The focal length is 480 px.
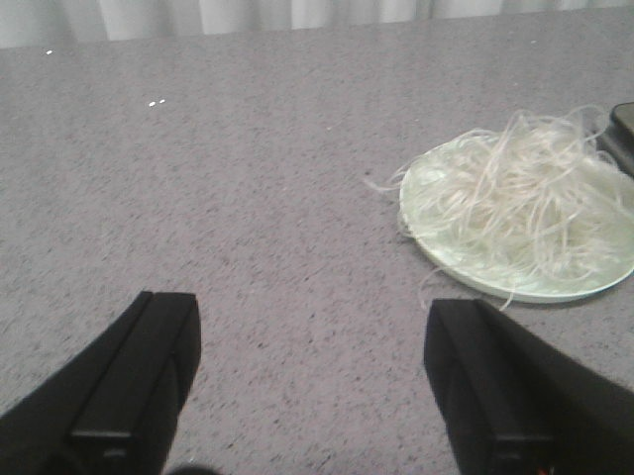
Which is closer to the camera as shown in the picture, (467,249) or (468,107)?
(467,249)

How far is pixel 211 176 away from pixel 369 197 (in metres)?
0.151

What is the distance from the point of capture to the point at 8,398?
0.303m

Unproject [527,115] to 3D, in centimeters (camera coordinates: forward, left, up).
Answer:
(51.2, -22.0, 10.5)

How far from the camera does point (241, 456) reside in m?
0.273

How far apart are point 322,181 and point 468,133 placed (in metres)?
0.162

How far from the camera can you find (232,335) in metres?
0.330

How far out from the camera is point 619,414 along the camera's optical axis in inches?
2.69

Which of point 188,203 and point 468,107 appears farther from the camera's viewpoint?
point 468,107

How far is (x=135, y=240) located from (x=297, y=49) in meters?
0.372

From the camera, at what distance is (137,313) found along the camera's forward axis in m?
0.101

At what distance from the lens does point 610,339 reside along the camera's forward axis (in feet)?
1.040

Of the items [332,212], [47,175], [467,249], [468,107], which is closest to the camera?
[467,249]

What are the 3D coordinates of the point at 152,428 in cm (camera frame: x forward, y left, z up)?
(8.0, 2.7, -3.5)

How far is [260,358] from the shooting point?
0.316 meters

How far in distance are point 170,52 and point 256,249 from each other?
393 mm

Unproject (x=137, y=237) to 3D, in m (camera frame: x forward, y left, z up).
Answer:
(0.402, 0.149, -0.018)

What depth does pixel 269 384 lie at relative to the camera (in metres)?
0.304

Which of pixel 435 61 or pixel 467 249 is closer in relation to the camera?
pixel 467 249

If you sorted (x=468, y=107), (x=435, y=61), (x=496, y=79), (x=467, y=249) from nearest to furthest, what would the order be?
(x=467, y=249) < (x=468, y=107) < (x=496, y=79) < (x=435, y=61)

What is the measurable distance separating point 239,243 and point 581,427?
0.338 m

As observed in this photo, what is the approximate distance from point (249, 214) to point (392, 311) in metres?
0.153

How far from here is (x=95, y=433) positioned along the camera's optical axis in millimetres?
71
